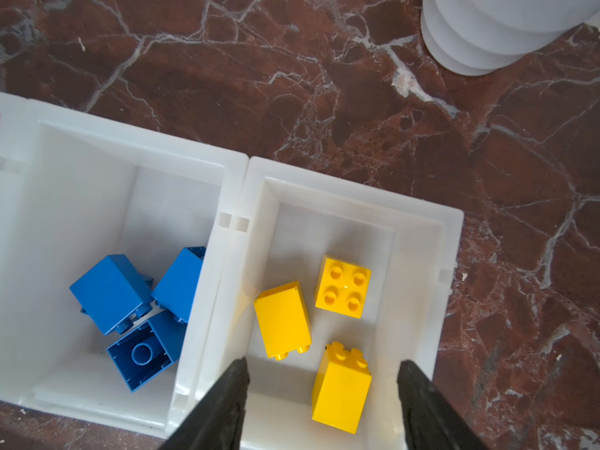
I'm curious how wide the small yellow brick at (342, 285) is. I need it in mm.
33 mm
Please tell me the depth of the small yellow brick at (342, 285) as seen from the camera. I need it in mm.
173 mm
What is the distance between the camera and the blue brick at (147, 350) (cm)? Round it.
17 cm
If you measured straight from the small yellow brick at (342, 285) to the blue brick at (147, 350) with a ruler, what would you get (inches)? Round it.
5 in
